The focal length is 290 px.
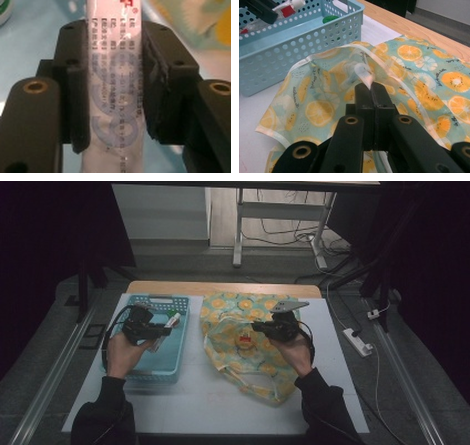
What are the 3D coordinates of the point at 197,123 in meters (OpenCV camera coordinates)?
(0.023, 0.010, 0.083)

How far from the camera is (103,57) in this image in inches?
3.85

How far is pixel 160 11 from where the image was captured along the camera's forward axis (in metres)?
0.228

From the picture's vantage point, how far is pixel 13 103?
0.235 ft

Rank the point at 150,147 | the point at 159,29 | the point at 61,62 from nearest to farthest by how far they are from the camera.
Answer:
the point at 61,62 < the point at 159,29 < the point at 150,147

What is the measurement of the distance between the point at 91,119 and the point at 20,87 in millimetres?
29

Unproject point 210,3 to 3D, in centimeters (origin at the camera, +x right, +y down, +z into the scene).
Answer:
(7.3, -6.5, 22.5)

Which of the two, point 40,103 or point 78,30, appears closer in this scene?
point 40,103

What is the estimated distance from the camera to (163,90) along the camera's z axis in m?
0.085

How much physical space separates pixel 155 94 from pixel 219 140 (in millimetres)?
27

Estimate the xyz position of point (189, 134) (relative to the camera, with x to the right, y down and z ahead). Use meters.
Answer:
(0.022, 0.014, 0.088)

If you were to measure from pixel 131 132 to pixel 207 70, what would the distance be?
160 mm

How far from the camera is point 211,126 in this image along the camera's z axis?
0.072 meters

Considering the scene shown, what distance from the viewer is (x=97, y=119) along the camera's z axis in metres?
0.098

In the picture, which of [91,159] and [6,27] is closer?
[91,159]

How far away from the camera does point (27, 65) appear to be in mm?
201

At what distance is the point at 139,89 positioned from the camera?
101mm

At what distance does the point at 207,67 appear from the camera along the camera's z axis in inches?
9.37

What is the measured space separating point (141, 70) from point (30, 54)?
0.126 metres

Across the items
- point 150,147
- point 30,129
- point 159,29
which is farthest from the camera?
point 150,147

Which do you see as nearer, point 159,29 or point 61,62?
point 61,62

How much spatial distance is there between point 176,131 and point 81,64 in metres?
0.037
